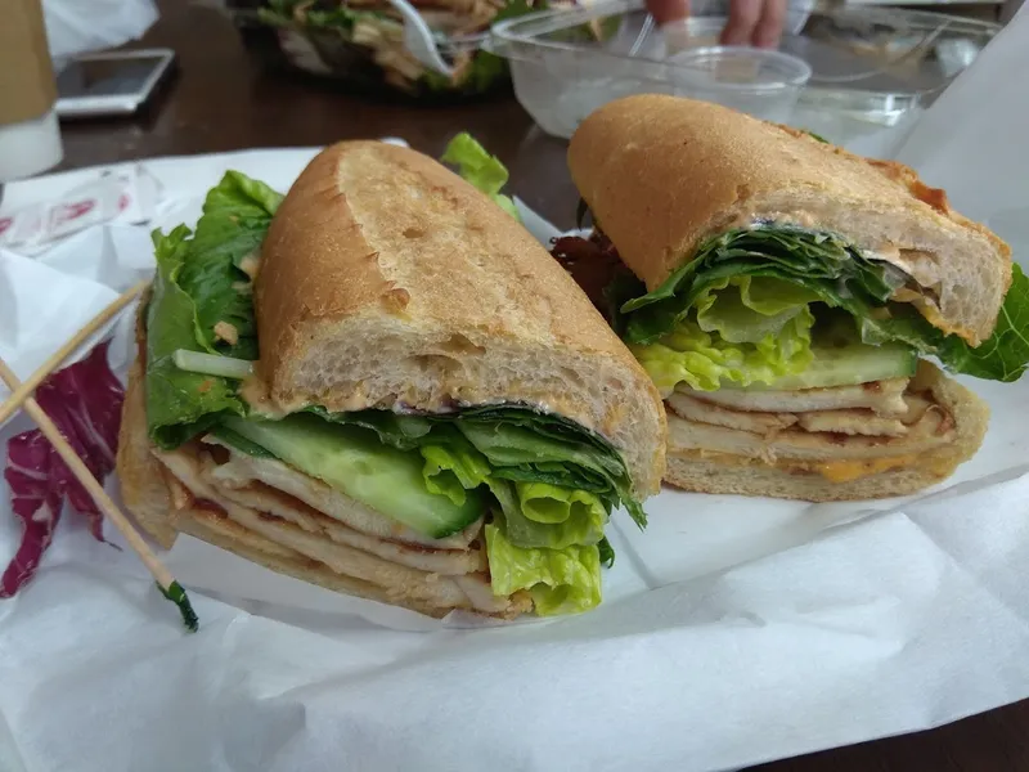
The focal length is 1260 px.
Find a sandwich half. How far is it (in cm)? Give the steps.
Location: (385, 393)
Opposite edges: (149, 296), (643, 497)
Size in the image = sqrt((643 - 149)**2 + (497 - 296)**2) = 533 px
True size ~ 12.2 cm
Distance = focal length * true size / size in the image = 1260 * 12.2 / 533 = 28.8 cm
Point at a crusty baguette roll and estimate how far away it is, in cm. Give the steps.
Location: (773, 180)
Opposite edges: (573, 142), (1009, 265)
Size in the image = sqrt((1009 - 573)**2 + (265 - 142)**2) = 453 px
True size ~ 11.6 cm
Distance = focal length * true size / size in the image = 1260 * 11.6 / 453 = 32.3 cm
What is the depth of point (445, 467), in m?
0.281
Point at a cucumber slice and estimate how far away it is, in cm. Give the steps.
Location: (363, 470)
Opposite edges: (227, 418), (473, 521)
Size in the image = sqrt((473 - 227)**2 + (521 - 418)**2) = 267 px
True size ~ 6.0 cm
Distance = focal length * true size / size in the image = 1260 * 6.0 / 267 = 28.3 cm
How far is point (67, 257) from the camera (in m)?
0.384
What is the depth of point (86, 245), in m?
0.390
